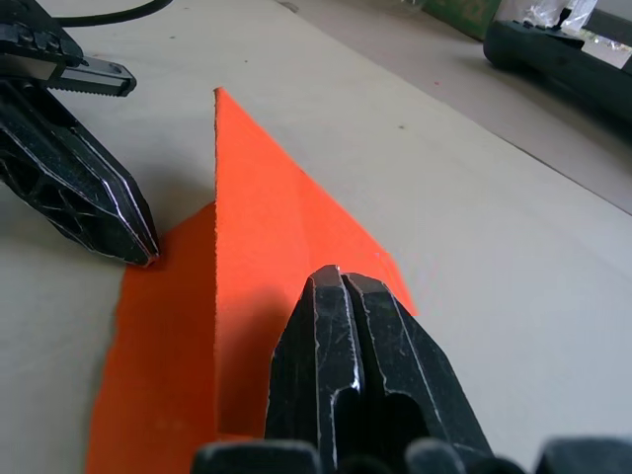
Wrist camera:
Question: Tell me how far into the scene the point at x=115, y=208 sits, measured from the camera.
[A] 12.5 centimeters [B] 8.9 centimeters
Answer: A

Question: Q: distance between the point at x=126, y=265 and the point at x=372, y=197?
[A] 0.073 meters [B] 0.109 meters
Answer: B

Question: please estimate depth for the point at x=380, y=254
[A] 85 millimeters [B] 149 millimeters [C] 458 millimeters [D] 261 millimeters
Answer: B

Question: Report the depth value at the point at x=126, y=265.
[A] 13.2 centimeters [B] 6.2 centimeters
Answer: A

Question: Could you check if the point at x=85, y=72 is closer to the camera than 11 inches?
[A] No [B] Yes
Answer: B

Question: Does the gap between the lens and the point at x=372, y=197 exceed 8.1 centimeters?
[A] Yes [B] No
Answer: A

